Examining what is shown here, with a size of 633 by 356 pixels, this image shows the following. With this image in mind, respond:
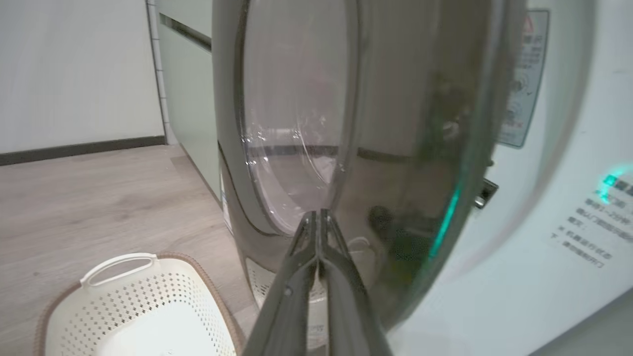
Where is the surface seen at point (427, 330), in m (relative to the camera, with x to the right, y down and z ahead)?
(0.105, 0.145, 0.225)

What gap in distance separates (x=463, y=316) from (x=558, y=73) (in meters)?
0.185

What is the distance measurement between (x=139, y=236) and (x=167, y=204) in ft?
0.477

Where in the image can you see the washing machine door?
(396,173)

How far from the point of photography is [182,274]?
0.469m

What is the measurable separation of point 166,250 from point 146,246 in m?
0.056

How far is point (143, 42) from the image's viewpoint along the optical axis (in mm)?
854

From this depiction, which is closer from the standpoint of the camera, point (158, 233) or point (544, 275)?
point (544, 275)

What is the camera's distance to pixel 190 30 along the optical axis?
1.819 ft

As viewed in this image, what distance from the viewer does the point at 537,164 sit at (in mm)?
148

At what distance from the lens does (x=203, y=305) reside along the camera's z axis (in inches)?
17.44

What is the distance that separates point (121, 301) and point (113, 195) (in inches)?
19.27

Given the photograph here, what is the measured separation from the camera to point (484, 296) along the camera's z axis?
0.178 metres

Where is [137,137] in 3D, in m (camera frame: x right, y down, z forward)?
(-0.780, -0.175, 1.033)

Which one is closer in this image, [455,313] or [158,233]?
[455,313]

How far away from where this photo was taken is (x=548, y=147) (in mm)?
140

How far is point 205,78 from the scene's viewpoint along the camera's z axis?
1.783 feet

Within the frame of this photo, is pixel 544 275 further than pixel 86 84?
No
